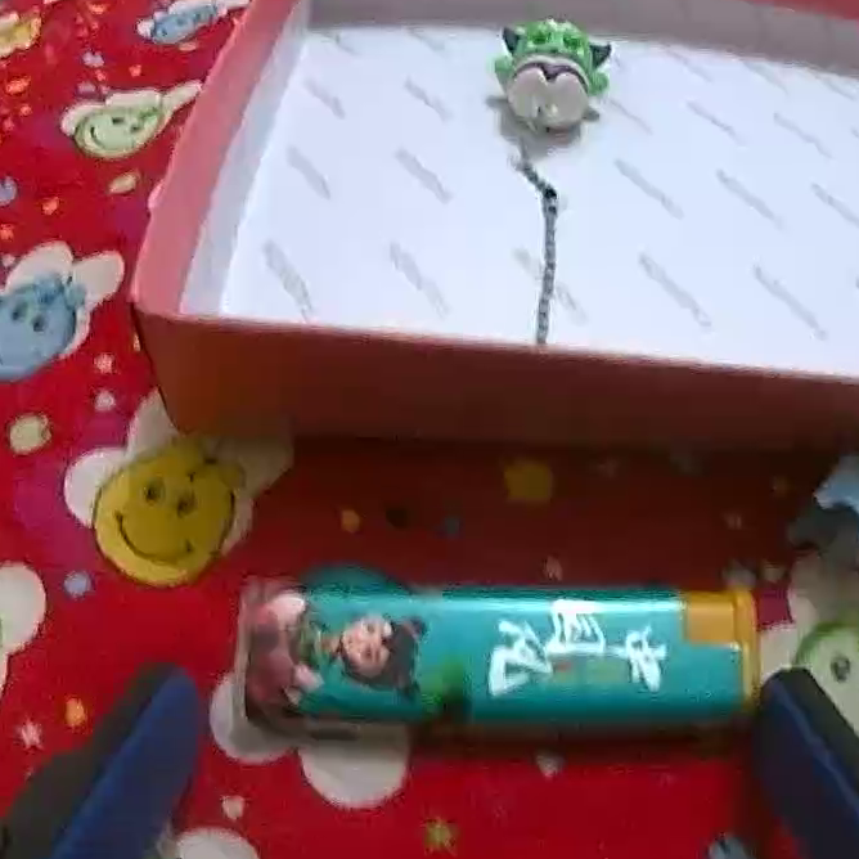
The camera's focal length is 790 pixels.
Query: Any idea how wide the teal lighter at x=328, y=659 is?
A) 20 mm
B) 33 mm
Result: A
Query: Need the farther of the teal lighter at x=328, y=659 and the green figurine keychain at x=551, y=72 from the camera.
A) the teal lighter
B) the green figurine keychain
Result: B
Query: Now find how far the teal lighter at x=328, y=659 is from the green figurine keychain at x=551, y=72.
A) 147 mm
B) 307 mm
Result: A
